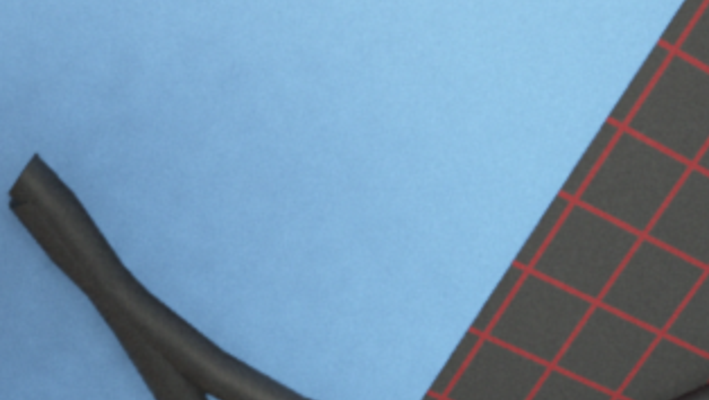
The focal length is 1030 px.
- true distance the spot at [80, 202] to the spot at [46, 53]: 2.0 cm
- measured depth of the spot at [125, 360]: 15.1 cm
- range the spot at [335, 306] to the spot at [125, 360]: 3.2 cm
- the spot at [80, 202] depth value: 13.7 cm
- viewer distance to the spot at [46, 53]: 13.2 cm
